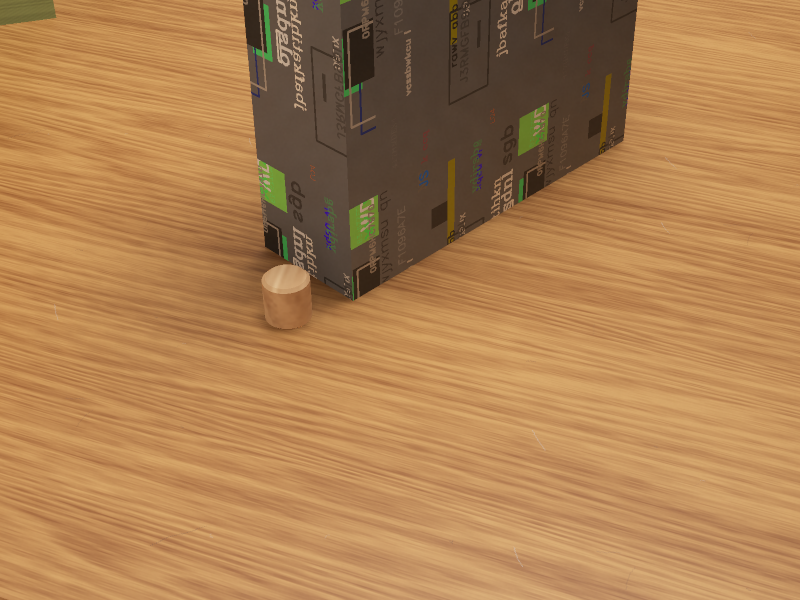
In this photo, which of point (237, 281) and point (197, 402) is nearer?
point (197, 402)

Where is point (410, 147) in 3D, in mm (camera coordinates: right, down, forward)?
(5, -66, 565)

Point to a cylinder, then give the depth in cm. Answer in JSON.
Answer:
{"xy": [287, 296], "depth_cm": 55.6}

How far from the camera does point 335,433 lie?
1.692 feet

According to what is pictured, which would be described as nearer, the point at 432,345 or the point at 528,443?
the point at 528,443

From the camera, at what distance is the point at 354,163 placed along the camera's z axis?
543 mm

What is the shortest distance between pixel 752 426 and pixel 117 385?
256 mm

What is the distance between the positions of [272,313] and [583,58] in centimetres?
19.9

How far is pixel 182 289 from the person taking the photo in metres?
0.593

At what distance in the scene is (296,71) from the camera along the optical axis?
0.537 metres

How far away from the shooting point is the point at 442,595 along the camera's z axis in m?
0.450

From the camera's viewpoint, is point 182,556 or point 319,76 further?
point 319,76

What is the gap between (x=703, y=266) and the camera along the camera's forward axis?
60.2 cm

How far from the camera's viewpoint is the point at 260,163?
58.8cm

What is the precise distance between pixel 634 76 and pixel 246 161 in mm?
231

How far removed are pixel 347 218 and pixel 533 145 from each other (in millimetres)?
121

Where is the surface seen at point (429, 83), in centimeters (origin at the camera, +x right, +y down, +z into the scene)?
(1.2, -9.2, 55.6)

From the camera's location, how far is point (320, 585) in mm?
455
